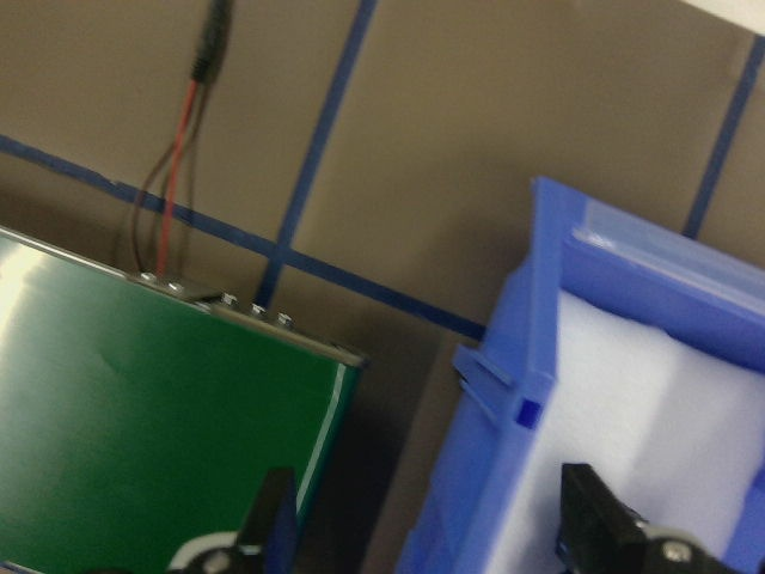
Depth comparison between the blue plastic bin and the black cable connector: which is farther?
That's the black cable connector.

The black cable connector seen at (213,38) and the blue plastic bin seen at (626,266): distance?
My estimate is 10.6 inches.

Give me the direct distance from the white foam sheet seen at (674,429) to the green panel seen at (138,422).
The distance is about 11.7 inches.

